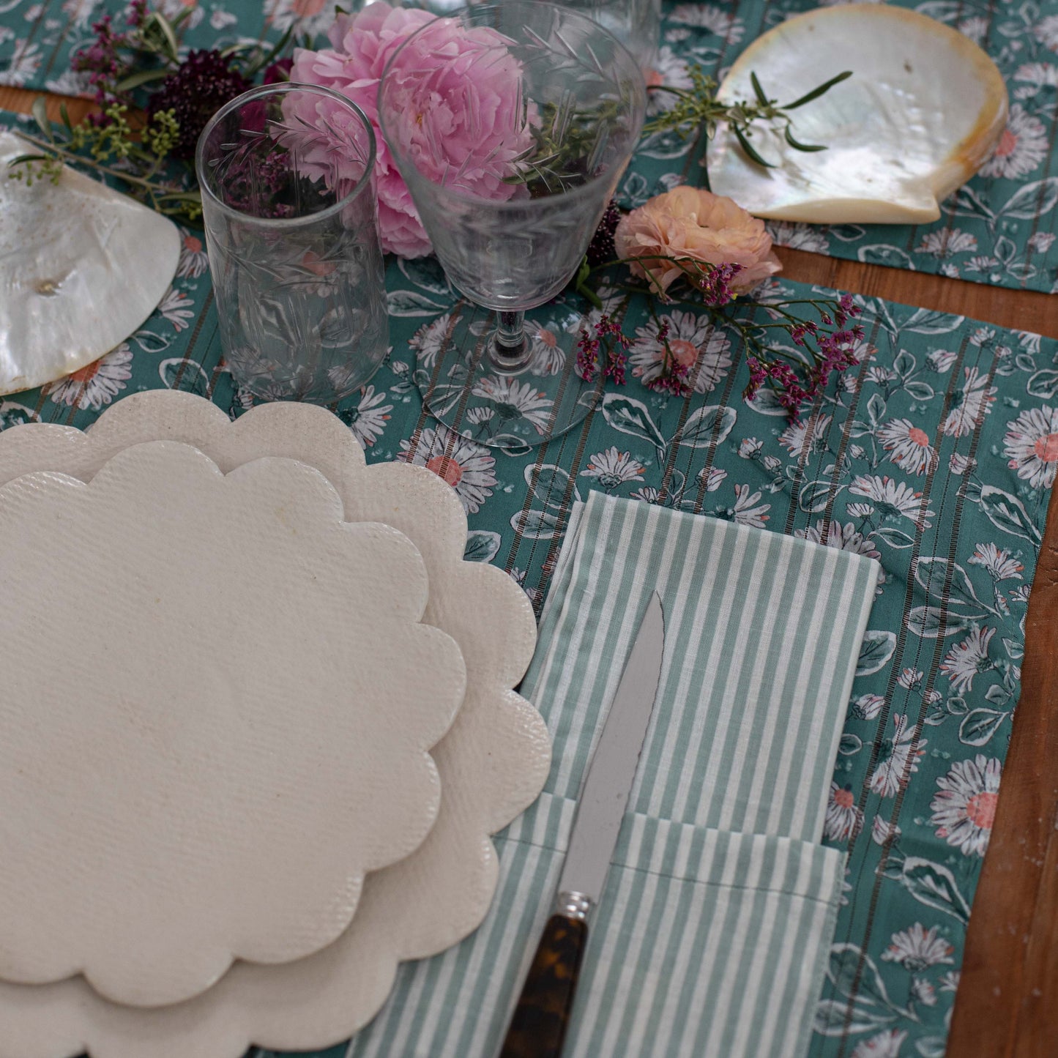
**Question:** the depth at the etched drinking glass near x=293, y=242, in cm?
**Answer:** 57.2cm

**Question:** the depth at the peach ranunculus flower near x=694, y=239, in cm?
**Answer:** 61.2cm

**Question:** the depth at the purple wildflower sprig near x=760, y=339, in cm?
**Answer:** 63.1cm

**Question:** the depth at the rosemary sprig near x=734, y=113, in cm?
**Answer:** 66.6cm

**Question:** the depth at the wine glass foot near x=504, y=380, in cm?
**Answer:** 62.6cm

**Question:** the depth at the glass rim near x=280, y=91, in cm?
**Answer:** 58.4cm

